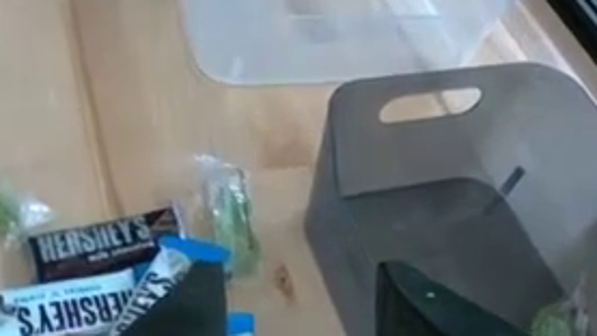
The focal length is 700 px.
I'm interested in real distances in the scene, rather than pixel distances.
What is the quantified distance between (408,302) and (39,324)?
0.754 ft

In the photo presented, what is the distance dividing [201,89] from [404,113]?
0.123 meters

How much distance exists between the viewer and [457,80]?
346 millimetres

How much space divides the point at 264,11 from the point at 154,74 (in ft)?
0.251

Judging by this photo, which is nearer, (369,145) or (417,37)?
(369,145)

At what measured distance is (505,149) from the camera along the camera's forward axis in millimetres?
390

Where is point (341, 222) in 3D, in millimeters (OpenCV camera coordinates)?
(19, 25, 319)

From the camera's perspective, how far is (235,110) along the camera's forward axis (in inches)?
15.86

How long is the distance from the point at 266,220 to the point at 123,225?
73 millimetres

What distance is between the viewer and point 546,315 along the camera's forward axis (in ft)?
1.116

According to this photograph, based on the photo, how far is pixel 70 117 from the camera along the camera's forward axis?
1.220ft

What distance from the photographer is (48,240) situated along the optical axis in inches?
12.38

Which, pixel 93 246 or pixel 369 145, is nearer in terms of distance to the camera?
pixel 93 246

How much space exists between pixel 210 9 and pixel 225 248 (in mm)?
135

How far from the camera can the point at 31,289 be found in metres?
0.290

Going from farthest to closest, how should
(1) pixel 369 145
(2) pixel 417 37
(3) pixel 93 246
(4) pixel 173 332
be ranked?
(2) pixel 417 37
(1) pixel 369 145
(3) pixel 93 246
(4) pixel 173 332

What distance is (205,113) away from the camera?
0.396 metres

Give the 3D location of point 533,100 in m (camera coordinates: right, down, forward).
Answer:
(0.119, -0.034, 0.366)

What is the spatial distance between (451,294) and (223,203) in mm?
260

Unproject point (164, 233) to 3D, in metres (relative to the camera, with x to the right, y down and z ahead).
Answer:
(-0.064, 0.031, 0.329)

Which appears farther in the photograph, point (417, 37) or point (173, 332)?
point (417, 37)

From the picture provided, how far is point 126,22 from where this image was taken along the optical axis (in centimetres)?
42.8

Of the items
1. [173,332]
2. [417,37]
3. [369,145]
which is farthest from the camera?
[417,37]
